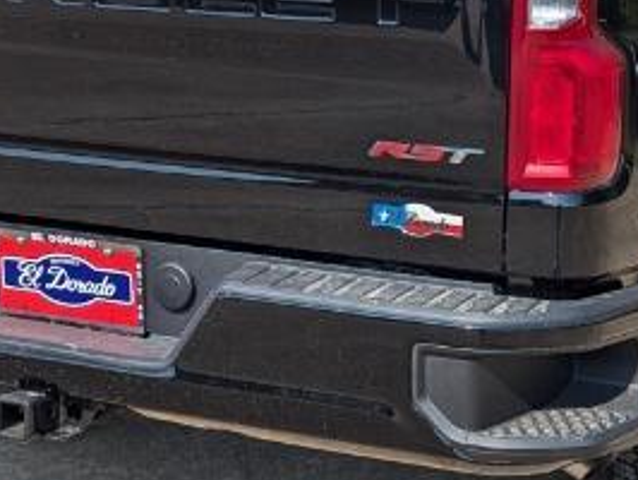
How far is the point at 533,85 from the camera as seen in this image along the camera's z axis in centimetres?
274

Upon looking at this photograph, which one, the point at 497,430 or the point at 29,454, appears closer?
the point at 497,430

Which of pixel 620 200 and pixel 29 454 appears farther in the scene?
pixel 29 454

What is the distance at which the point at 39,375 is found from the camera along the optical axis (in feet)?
10.5

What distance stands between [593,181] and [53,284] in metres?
1.08

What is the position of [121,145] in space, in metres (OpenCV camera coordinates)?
(-0.37, -0.18, 3.11)

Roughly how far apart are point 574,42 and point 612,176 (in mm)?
254

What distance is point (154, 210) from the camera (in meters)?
3.10

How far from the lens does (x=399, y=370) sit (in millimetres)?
2842

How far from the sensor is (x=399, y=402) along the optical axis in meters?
2.87

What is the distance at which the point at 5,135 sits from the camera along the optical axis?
10.6 feet

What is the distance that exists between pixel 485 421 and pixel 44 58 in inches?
42.3

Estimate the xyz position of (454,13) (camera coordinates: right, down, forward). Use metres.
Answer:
(0.23, -0.38, 2.75)

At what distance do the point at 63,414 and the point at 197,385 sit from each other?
1.47 feet

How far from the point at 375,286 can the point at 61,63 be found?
29.7 inches

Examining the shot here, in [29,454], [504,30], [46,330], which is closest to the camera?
[504,30]

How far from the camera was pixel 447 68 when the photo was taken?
2784mm

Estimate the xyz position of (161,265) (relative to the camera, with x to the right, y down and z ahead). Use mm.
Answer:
(-292, 46, 3096)

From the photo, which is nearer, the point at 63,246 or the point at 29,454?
the point at 63,246

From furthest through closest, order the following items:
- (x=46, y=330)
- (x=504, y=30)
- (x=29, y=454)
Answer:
(x=29, y=454) > (x=46, y=330) > (x=504, y=30)

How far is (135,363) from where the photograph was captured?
308cm

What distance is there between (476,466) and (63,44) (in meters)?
1.09

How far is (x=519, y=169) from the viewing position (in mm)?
2783
